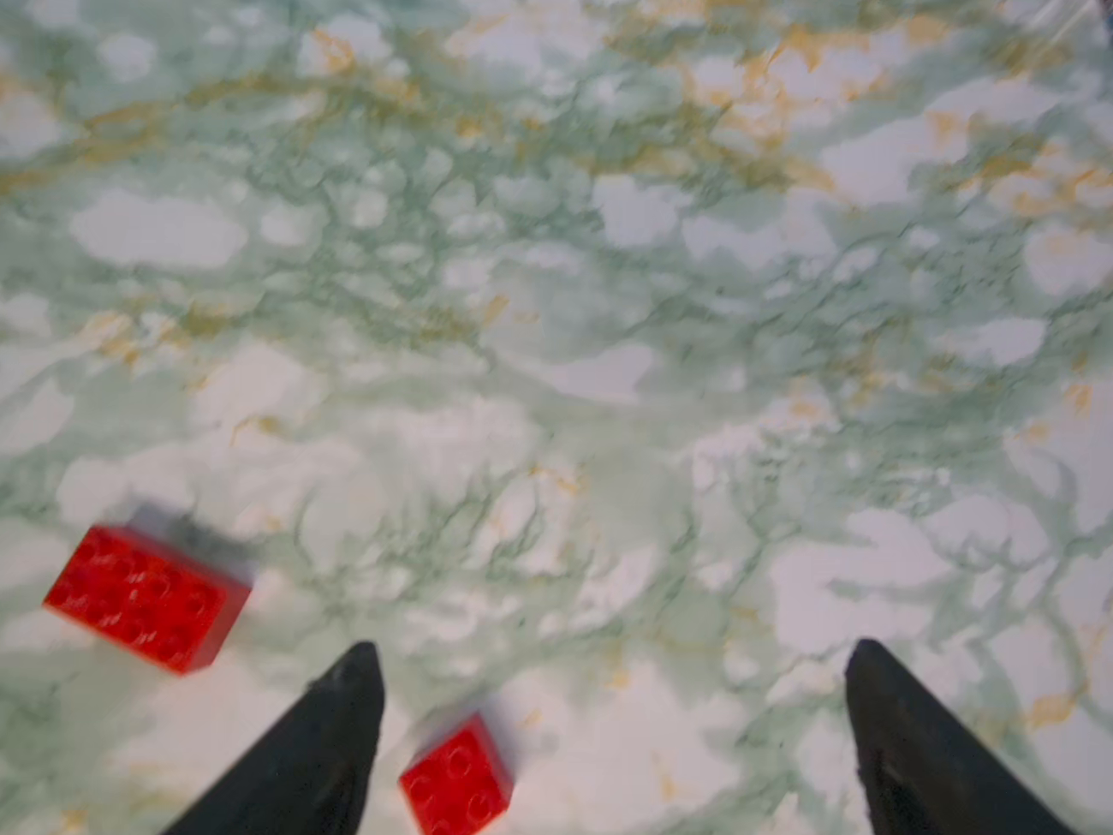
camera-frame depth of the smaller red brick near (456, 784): 22.0 centimetres
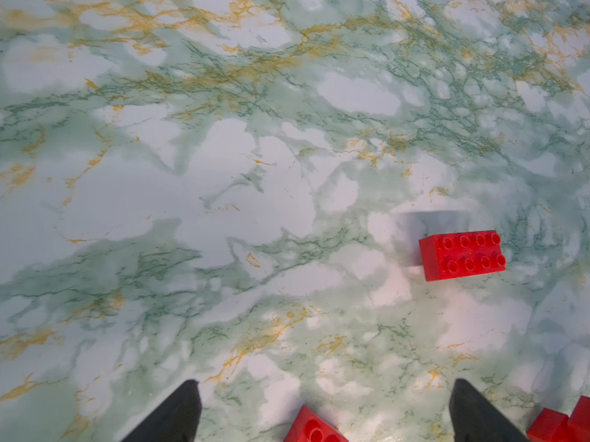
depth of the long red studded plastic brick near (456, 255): 21.8 centimetres
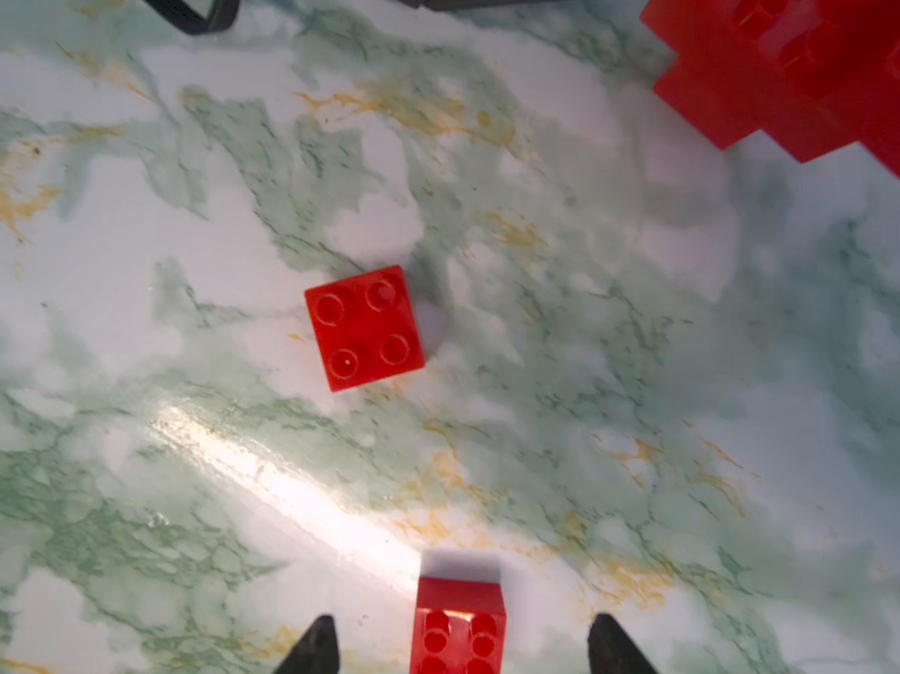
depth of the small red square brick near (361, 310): 14.5 centimetres
